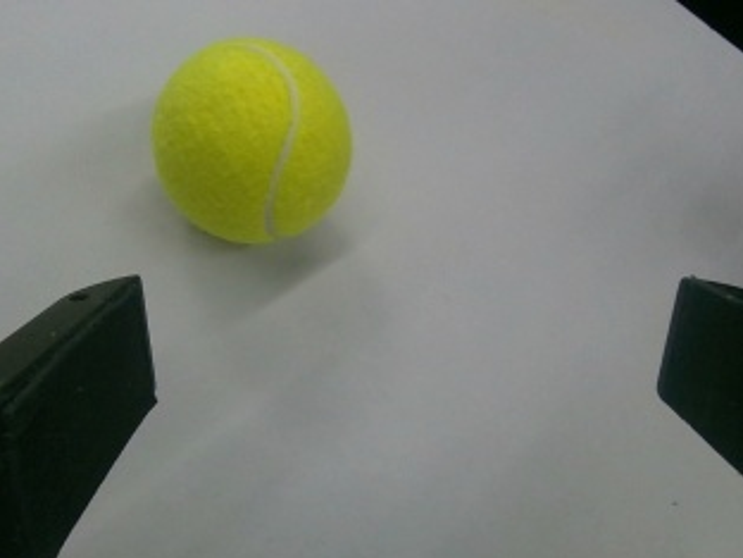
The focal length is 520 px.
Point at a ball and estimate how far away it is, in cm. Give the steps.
Location: (253, 141)
Edge pixels: (251, 39), (251, 242)
Size in pixels = 242 - 39 = 203 px
True size ≈ 6.3 cm
Depth = focal length × true size / size in pixels = 520 × 6.3 / 203 = 16.1 cm
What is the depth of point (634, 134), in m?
0.30
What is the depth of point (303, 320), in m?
0.19
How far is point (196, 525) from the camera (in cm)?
15.0
